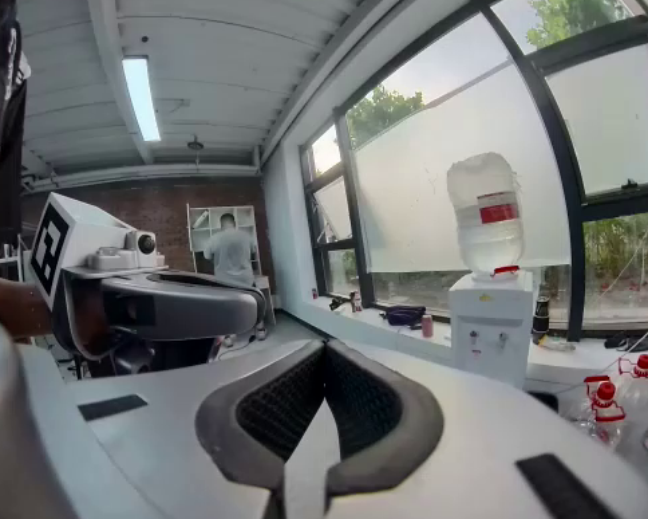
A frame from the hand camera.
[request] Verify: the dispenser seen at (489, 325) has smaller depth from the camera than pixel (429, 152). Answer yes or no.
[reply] Yes.
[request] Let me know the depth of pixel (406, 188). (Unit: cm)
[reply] 154.9 centimetres.
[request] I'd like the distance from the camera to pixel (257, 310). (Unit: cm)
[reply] 12.9 centimetres.
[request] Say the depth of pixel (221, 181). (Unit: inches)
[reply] 124.0 inches.
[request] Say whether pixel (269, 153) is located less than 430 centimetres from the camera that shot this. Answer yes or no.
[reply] Yes.
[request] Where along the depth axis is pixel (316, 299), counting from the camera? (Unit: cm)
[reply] 270.7 centimetres.
